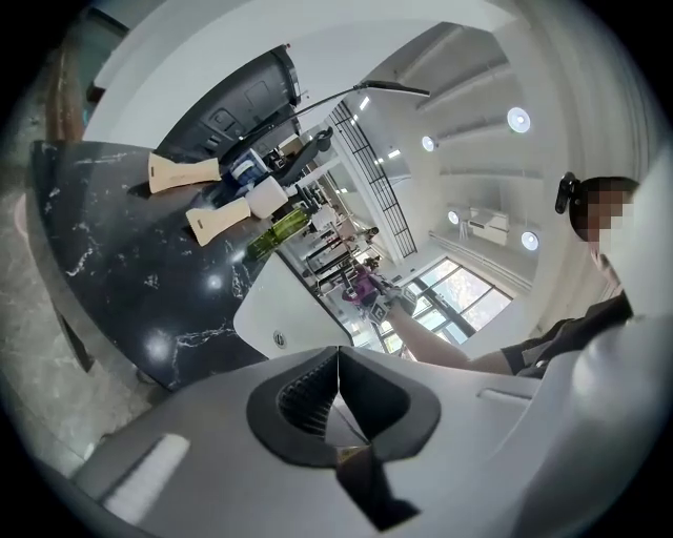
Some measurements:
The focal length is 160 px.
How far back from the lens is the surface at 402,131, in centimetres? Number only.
386.2

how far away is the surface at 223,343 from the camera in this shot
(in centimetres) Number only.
13.2

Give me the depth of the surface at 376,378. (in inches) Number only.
2.6

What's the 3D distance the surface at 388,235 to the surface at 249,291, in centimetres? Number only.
614.8

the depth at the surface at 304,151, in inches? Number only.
41.9

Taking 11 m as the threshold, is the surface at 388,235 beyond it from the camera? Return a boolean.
False

